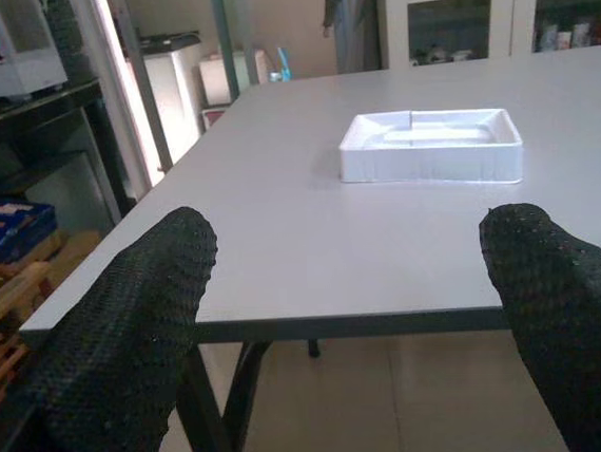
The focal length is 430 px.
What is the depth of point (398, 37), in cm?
124.2
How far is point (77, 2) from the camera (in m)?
1.482
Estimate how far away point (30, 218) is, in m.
1.038
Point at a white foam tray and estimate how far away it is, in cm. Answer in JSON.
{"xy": [460, 151], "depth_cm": 35.7}
